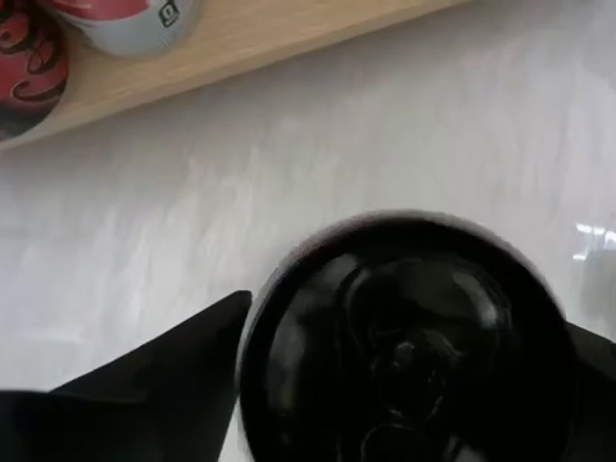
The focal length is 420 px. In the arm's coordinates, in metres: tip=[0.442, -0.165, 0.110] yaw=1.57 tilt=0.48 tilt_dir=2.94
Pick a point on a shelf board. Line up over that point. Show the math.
Shelf board: at (249, 34)
Going straight down, the gripper lands at: (361, 307)
Gap right in the picture ≈ -0.037 m
Gap up in the picture ≈ 0.114 m
Picture right, in the arm's axes = (cos(yaw), sin(yaw)) = (cos(1.57), sin(1.57)) = (0.001, 1.000)
Picture up, in the arm's axes = (-sin(yaw), cos(yaw)) = (-1.000, 0.001)
Move = gap right × picture right + gap up × picture up = -0.037 × (0.001, 1.000) + 0.114 × (-1.000, 0.001) = (-0.114, -0.037) m
New position = tip + move = (0.442, -0.165) + (-0.114, -0.037) = (0.328, -0.202) m
Length of the move = √((-0.114)² + (-0.037)²) = 0.120 m
Lined up before the move (within 0.02 m)? 0.120 ≥ 0.02, so no
